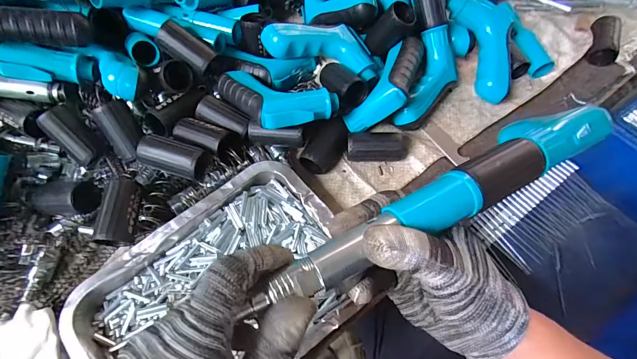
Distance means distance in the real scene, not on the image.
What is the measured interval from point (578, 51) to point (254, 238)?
0.557 m

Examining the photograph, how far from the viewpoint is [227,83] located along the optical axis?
39.7cm

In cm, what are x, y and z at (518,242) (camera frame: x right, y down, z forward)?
(41.3, 13.0, 69.7)

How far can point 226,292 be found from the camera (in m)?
0.154

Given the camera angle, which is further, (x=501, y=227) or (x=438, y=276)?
(x=501, y=227)

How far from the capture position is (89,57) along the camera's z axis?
399 mm

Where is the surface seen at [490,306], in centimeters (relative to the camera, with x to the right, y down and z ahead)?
(10.1, 7.4, 19.8)

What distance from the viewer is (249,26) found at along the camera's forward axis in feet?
1.435

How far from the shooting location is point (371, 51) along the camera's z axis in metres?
0.455

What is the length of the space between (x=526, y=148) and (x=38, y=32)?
1.585 feet

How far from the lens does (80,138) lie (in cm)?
37.6

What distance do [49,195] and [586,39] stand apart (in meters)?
0.750

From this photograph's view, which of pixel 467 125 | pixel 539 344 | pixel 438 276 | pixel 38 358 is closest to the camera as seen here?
pixel 438 276

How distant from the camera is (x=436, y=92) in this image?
0.430 m

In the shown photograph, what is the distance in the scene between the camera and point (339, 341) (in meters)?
0.881

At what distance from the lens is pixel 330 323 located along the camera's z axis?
1.025 feet

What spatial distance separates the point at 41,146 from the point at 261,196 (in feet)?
0.894

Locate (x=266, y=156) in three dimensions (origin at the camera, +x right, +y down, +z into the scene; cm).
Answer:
(-6.3, -2.8, 41.0)

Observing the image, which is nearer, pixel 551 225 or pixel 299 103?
pixel 299 103

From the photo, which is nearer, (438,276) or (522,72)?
(438,276)

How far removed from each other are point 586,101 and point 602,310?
1.283 feet

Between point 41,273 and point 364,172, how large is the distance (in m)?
0.364

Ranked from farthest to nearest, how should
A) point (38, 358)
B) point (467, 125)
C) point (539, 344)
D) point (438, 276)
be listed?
point (467, 125) > point (38, 358) > point (539, 344) > point (438, 276)
